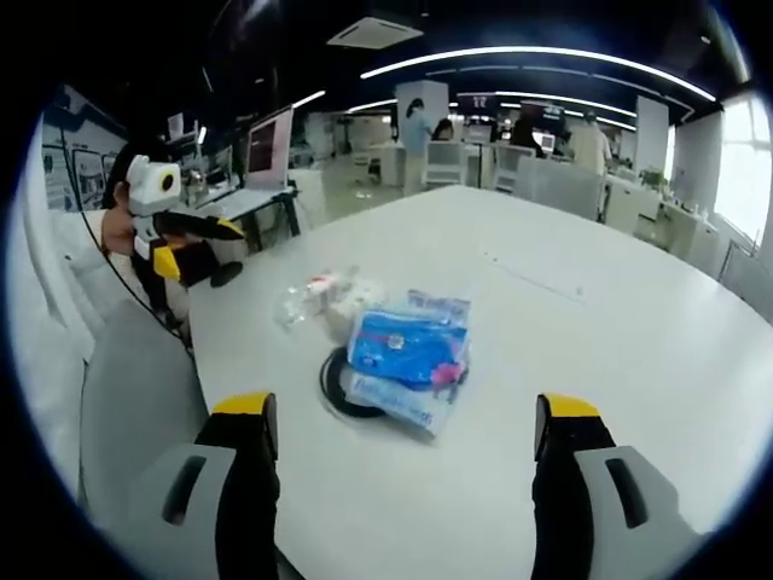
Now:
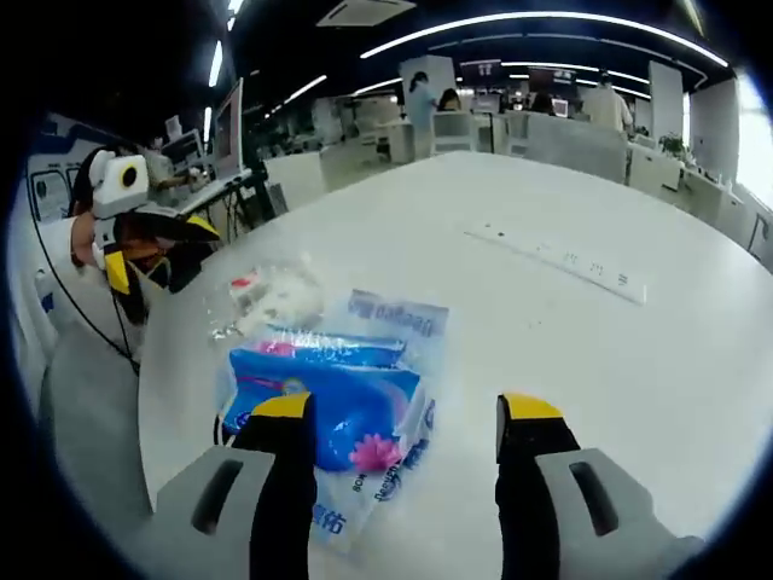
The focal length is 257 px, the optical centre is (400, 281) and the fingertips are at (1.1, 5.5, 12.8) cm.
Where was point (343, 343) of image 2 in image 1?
[413, 318]
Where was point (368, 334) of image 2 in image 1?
[422, 316]
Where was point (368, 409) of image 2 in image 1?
[439, 349]
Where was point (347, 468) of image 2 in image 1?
[427, 383]
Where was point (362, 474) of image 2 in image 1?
[437, 388]
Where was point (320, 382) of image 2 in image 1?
[410, 334]
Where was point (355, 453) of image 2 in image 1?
[433, 376]
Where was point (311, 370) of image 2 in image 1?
[404, 328]
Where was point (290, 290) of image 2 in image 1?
[370, 287]
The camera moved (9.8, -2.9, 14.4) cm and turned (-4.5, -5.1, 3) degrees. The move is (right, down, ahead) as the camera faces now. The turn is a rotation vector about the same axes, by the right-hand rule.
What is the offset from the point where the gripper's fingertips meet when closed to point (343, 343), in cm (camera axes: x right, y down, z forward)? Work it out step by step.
Match in image 1: (413, 318)
Lens distortion: small
With the camera's turn undone = (413, 318) rotated by (4.5, 5.1, -3) degrees = (437, 296)
Disparity in x = 437 − 343 = 94 px
Pixels from centre = 437 − 400 = 37 px
Depth = (focal length × move right − pixels from centre × move ahead) / disparity = (257 × 9.8 − 37 × 14.4) / 94 = (2518.6 − 532.8) / 94 = 1985.8 / 94 = 21.1 cm
Right of the camera ≈ -4.9 cm
Down from the camera ≈ 5.3 cm
Offset = (right, down, depth) − fingertips = (-4.9, 5.3, 21.1) − (1.1, 5.5, 12.8) = (-6.0, -0.2, 8.3) cm
Between the fingers? no
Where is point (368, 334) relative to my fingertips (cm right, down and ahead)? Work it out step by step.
Match in image 1: (422, 316)
Lens distortion: small
With the camera's turn undone = (422, 316) rotated by (4.5, 5.1, -3) degrees = (446, 294)
Disparity in x = 446 − 368 = 78 px
Pixels from centre = 446 − 400 = 46 px
Depth = (focal length × move right − pixels from centre × move ahead) / disparity = (257 × 9.8 − 46 × 14.4) / 78 = (2518.6 − 662.4) / 78 = 1856.2 / 78 = 23.8 cm
Right of the camera = (x − centre x) × depth / focal length = (368 − 400) × 23.8 / 257 = -3.0 cm
Down from the camera = (y − centre y) × depth / focal length = (334 − 281) × 23.8 / 257 = 4.9 cm
Offset = (right, down, depth) − fingertips = (-3.0, 4.9, 23.8) − (1.1, 5.5, 12.8) = (-4.1, -0.6, 11.0) cm
Between the fingers? no
